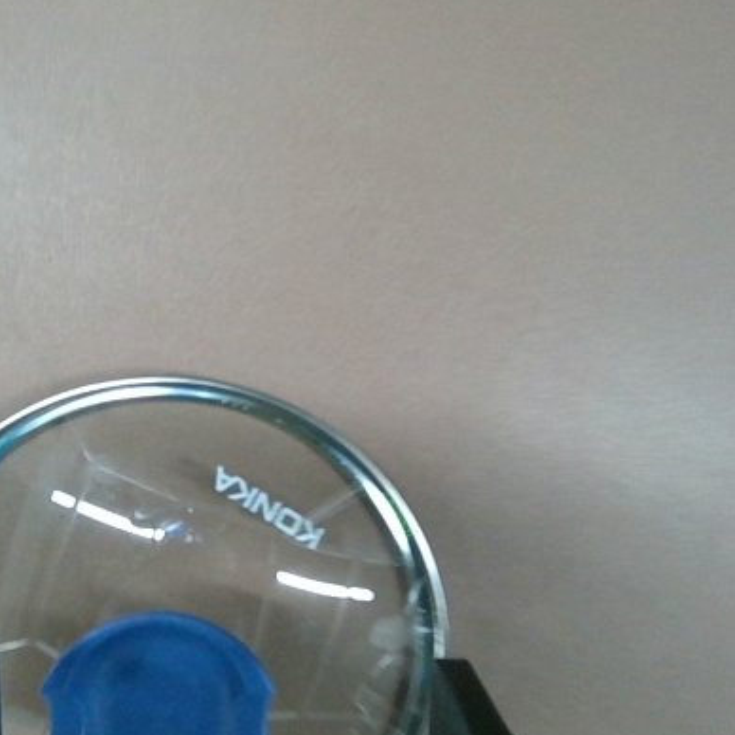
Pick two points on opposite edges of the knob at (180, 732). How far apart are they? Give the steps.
Physical span ≈ 5.4 cm
Edge pixels: (50, 732), (268, 732)
Span in pixels = 268 - 50 = 218 px
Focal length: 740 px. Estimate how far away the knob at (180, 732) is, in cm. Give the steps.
Distance = focal length × physical span / span in pixels = 740 × 5.4 / 218 = 18.3 cm
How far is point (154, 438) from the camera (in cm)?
22.3
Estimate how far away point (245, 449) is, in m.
0.226
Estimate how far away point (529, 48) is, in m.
0.219
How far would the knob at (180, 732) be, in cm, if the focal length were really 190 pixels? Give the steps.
Distance = focal length × physical span / span in pixels = 190 × 5.4 / 218 = 4.7 cm
